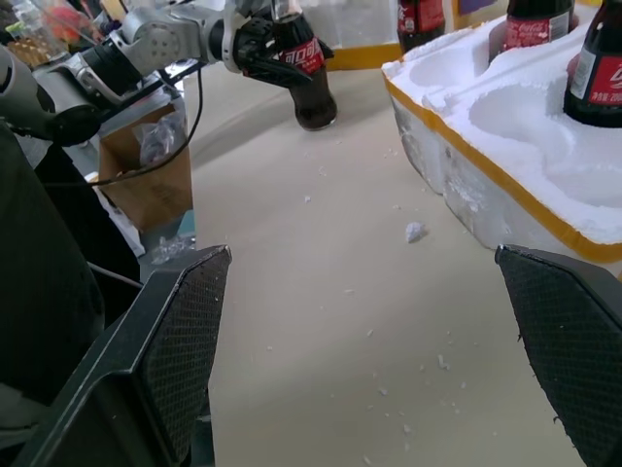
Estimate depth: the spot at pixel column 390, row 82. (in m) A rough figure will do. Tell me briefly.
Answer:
The distance from the camera to the spot at pixel column 390, row 82 is 0.33 m.
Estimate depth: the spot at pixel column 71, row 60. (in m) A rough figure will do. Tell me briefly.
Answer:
The distance from the camera to the spot at pixel column 71, row 60 is 0.43 m.
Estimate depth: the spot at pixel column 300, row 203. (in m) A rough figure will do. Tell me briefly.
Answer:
The distance from the camera to the spot at pixel column 300, row 203 is 0.40 m.
